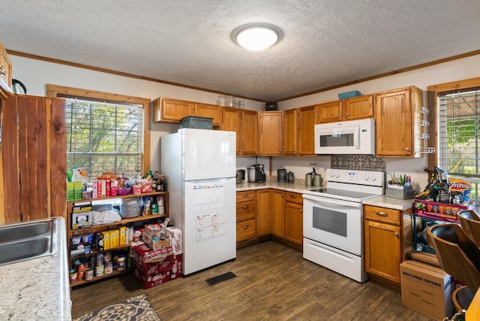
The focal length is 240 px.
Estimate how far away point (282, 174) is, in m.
4.27
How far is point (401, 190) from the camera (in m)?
2.69
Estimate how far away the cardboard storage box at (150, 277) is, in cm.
261.3
